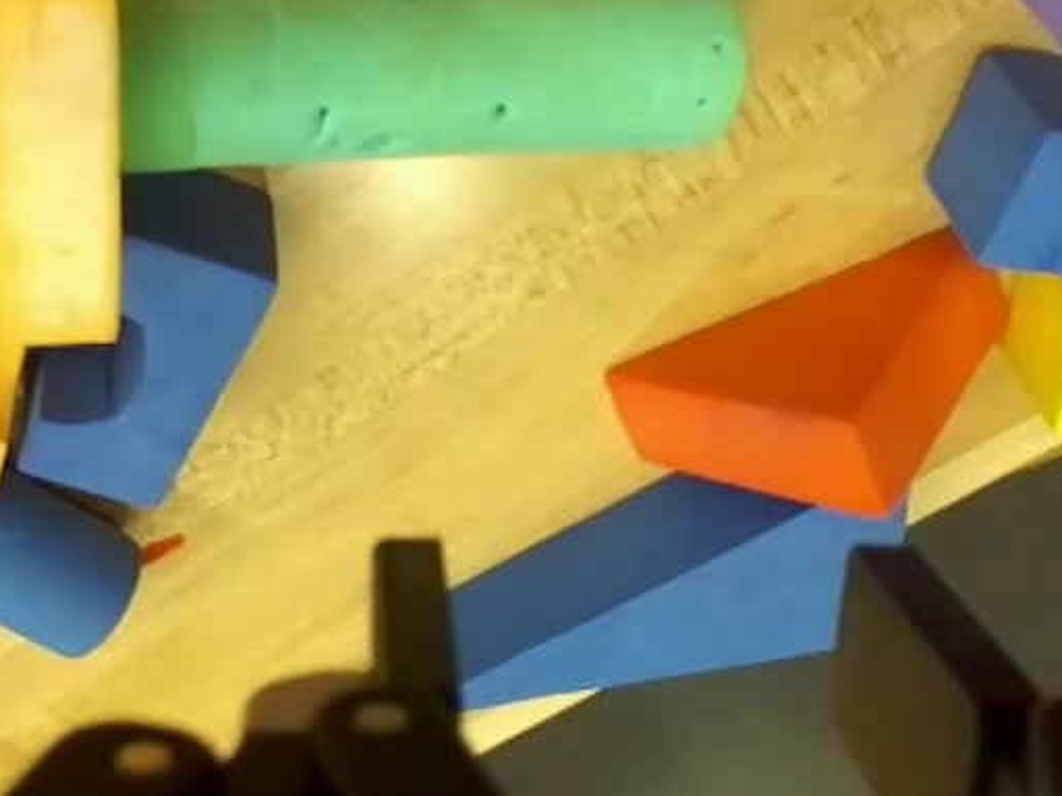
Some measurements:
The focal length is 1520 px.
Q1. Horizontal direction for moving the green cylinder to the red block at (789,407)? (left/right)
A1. Right

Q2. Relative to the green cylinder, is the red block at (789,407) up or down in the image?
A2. Down

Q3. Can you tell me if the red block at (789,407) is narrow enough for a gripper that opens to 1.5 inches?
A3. No

